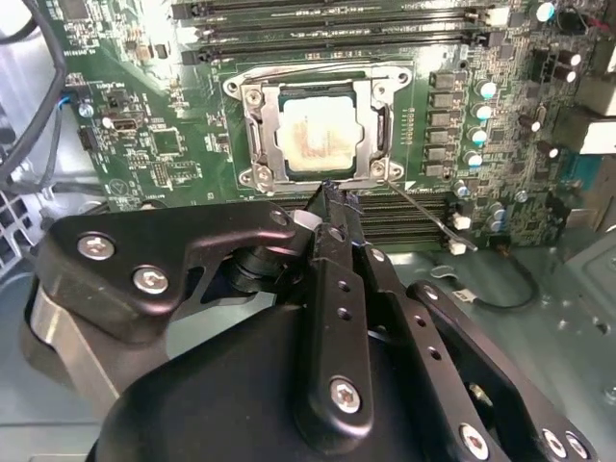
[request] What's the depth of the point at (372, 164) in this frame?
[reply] 22.9 cm
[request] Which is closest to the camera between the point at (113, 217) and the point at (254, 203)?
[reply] The point at (113, 217)
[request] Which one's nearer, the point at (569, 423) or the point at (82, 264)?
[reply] The point at (82, 264)
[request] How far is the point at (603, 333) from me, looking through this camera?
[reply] 18.5 cm
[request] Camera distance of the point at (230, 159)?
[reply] 23.5 cm
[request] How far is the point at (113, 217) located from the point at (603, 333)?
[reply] 22.0 cm
